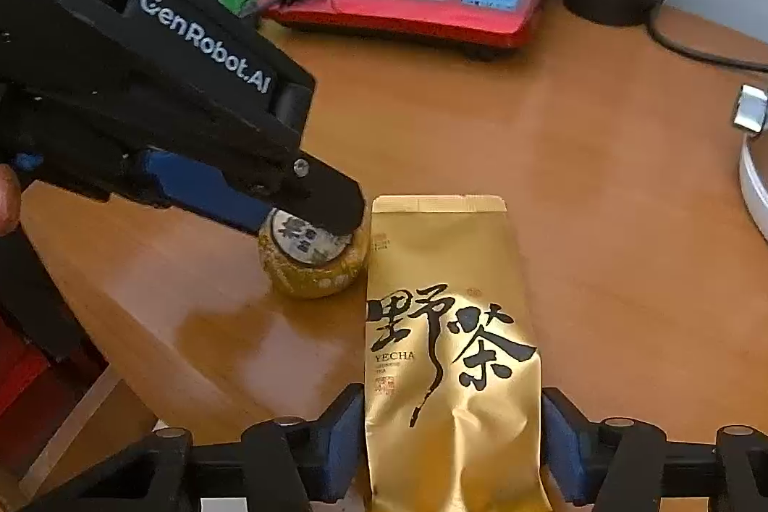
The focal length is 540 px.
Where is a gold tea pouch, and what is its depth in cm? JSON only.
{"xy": [449, 374], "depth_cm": 15.3}
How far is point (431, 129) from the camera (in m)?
0.263
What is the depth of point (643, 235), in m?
0.223
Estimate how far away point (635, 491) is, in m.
0.071
